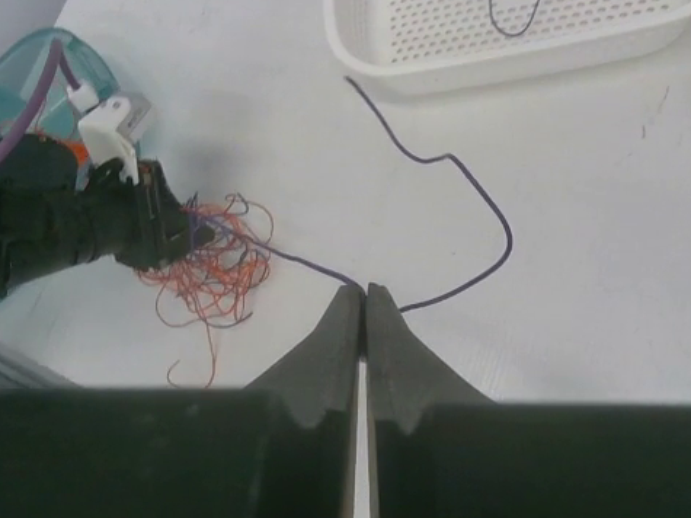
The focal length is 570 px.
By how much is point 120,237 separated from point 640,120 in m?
0.48

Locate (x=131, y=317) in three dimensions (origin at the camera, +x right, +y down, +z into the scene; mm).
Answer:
(-237, 65, 644)

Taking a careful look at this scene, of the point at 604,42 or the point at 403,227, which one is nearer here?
the point at 604,42

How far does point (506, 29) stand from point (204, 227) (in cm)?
37.7

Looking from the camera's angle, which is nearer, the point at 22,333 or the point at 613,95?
the point at 613,95

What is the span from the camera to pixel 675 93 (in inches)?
19.77

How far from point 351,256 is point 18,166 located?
0.975ft

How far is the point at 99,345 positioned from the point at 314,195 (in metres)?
0.30

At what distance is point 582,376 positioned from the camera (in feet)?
1.54

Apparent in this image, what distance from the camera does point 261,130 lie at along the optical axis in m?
0.65

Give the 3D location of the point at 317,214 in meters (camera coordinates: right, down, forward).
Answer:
(-0.028, -0.048, 0.596)

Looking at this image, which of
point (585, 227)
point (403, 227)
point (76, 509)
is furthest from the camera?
point (403, 227)

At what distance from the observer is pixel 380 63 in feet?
1.98

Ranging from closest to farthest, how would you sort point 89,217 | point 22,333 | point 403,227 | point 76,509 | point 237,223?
point 76,509 < point 89,217 < point 403,227 < point 237,223 < point 22,333

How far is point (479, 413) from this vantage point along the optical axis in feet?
0.11

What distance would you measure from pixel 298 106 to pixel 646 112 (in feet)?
1.18

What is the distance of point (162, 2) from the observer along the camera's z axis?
0.77 meters

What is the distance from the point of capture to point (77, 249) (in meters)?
0.46

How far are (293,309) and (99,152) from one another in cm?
23.1

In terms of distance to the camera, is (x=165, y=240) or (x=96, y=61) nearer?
(x=165, y=240)

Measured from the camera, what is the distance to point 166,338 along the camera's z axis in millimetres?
621

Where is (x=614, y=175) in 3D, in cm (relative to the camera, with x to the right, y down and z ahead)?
(24.5, -7.6, 50.2)

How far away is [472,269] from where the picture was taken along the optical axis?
20.68 inches
